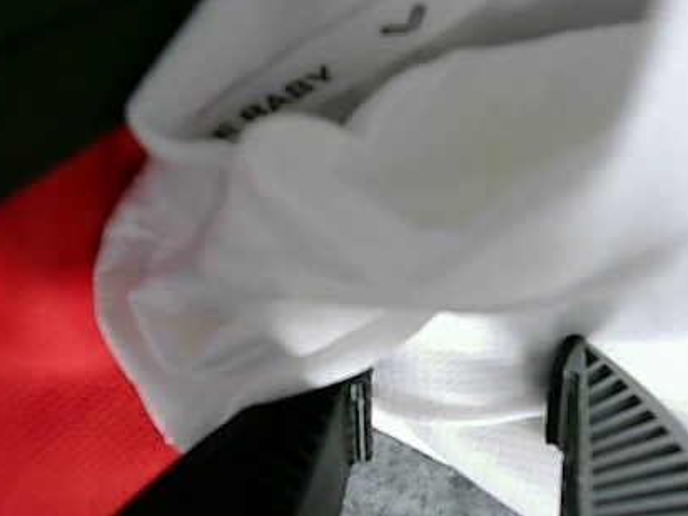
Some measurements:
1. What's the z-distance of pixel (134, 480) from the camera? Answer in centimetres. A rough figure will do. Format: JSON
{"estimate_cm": 13}
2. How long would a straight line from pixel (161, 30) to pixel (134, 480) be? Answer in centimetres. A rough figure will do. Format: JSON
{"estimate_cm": 7}
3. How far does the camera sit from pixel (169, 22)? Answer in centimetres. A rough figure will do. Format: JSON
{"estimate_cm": 11}
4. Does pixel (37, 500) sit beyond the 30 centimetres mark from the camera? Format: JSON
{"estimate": false}
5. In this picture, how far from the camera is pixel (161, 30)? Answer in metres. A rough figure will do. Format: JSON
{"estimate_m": 0.11}
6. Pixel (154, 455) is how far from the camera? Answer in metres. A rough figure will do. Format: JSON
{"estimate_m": 0.13}
